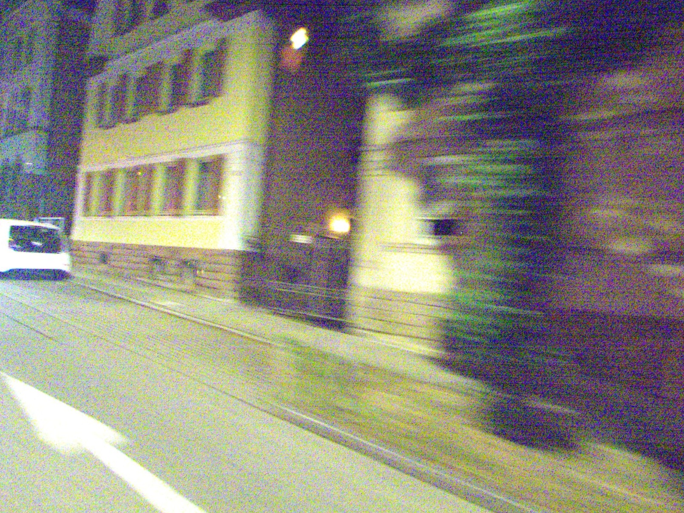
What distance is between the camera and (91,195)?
16078mm

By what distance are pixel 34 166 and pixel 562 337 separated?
2221 cm

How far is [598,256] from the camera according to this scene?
6.01 metres

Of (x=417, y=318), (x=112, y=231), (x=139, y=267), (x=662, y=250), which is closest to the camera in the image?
(x=662, y=250)

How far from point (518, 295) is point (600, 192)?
3.47 meters

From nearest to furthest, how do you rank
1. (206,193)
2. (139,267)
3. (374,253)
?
1. (374,253)
2. (206,193)
3. (139,267)

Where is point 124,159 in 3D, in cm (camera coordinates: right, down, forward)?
(-713, -306, 1478)

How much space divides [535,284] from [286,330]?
5647 millimetres

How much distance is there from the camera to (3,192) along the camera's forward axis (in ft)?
72.0

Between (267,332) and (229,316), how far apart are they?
1.50m

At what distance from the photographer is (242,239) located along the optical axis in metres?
11.0

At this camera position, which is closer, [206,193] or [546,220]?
[546,220]

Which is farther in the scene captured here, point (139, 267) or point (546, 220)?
point (139, 267)

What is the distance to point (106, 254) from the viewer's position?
15.0m

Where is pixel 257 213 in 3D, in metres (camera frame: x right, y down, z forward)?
(-2.18, -1.05, 11.39)

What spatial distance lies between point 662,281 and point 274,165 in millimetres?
9123

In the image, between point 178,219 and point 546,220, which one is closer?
point 546,220

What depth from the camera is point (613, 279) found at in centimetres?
589

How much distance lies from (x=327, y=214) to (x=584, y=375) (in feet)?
29.7

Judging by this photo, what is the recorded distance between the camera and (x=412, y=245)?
311 inches

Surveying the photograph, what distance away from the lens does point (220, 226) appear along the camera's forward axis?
37.5 feet

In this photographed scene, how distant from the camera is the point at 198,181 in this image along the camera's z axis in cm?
1270

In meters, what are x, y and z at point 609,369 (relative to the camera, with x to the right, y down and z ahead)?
(3.70, 1.50, 5.77)
